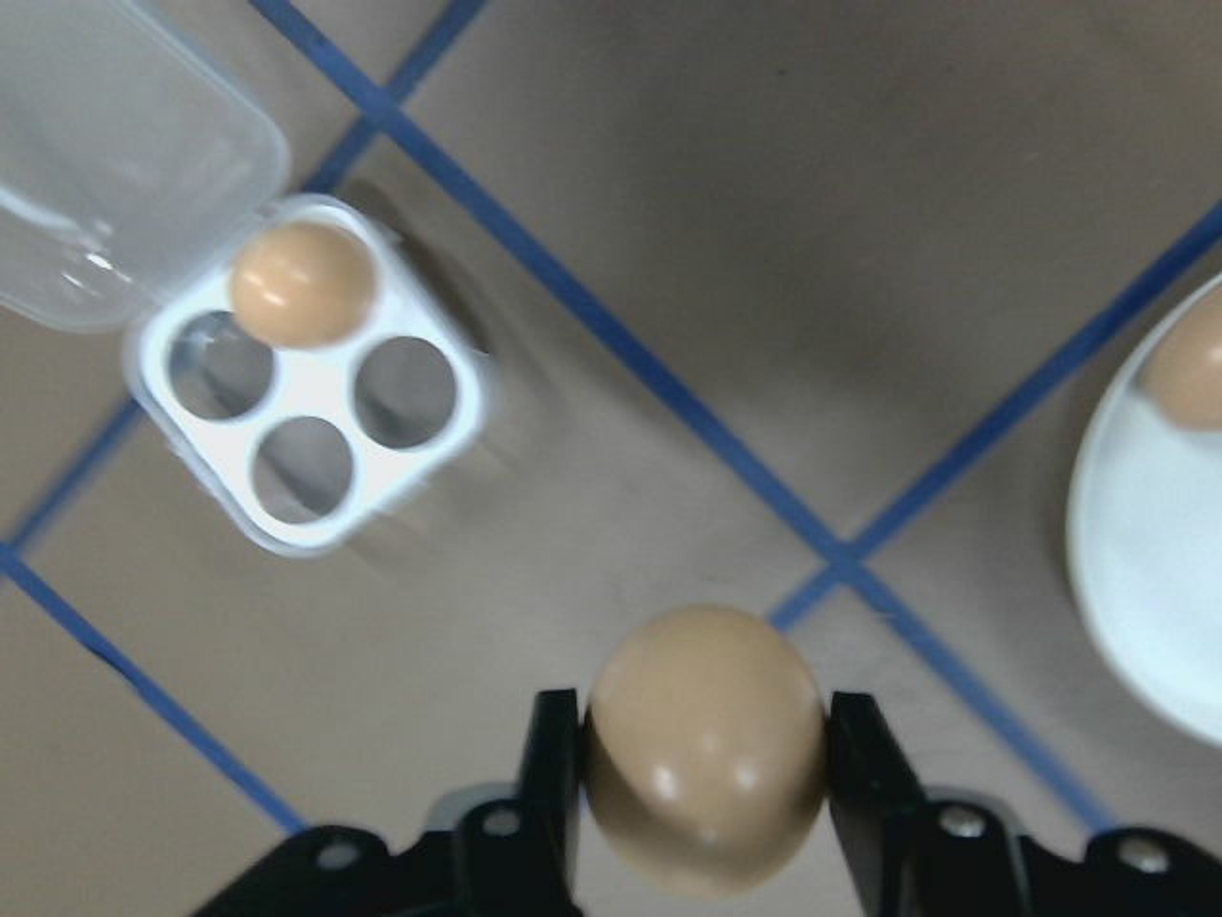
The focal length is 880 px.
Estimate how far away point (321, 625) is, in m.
0.352
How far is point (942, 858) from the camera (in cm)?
9.9
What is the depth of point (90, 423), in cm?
34.4
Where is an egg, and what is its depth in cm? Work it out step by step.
Location: (707, 772)
Edge pixels: (587, 752), (823, 752)
Span in the image = 823 - 587 = 236 px
Real span: about 3.8 cm
Depth = focal length * real span / span in the image = 880 * 3.8 / 236 = 14.2 cm
